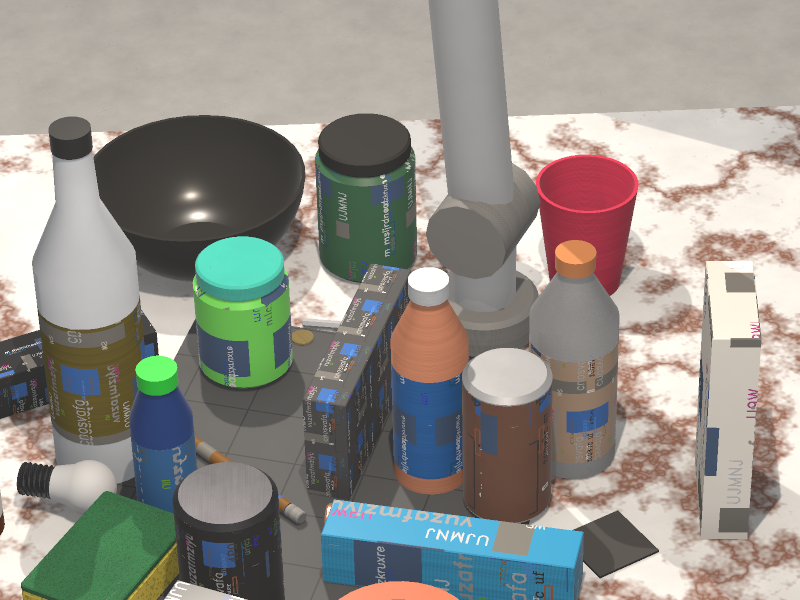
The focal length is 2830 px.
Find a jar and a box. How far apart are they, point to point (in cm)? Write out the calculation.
Jar: pixel (365, 195), depth ≈ 229.1 cm
Box: pixel (727, 399), depth ≈ 200.9 cm
Offset in the image plane ≈ 30.4 cm
Depth offset = 229.1 − 200.9 = 28.2 cm
Total distance = √(offset in the image plane² + depth offset²) = √(30.4² + 28.2²) = 41.5 cm
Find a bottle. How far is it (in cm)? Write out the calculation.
Location: (160, 433)
Edge pixels: (131, 437), (193, 431)
Size in pixels = √((193 − 131)² + (437 − 431)²) = 62 px
True size ≈ 4.5 cm
Depth = focal length × true size / size in pixels = 2830 × 4.5 / 62 = 205.4 cm
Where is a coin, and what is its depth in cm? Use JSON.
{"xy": [302, 337], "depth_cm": 228.9}
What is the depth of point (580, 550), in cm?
202.1
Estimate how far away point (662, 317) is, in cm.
230.7
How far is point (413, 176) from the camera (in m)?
2.316
